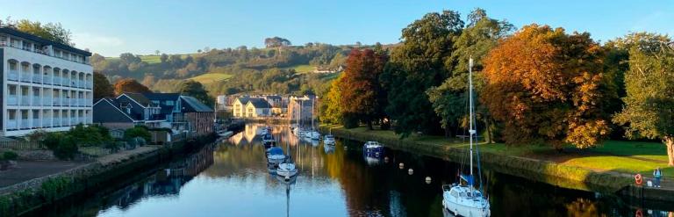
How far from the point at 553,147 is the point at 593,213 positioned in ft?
56.7

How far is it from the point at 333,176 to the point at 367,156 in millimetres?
17633

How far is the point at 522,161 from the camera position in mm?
50656

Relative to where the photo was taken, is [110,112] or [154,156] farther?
[110,112]

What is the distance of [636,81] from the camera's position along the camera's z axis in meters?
41.1

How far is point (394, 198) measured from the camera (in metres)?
37.9

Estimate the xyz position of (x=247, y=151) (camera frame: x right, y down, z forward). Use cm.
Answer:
(-1298, 621, 7794)

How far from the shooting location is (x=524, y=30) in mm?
51625

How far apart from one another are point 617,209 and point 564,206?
302cm

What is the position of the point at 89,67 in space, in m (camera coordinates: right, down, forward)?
(-33.16, -5.52, 72.25)

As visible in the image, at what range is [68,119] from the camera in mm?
65625

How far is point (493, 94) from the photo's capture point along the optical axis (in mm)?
51625

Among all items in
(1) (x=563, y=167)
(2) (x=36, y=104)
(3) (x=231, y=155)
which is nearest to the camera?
(1) (x=563, y=167)

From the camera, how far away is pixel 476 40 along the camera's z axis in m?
68.7

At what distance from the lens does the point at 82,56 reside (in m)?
70.9

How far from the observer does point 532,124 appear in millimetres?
48469

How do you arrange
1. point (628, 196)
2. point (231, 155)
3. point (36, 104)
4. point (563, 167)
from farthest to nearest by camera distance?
point (231, 155), point (36, 104), point (563, 167), point (628, 196)

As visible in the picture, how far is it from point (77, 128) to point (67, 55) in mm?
18207

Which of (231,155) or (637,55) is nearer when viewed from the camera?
(637,55)

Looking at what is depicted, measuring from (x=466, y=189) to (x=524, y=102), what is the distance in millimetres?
19392

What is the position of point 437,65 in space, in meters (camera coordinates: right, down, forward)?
(14.27, -6.11, 76.69)

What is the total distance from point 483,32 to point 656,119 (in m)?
32.1
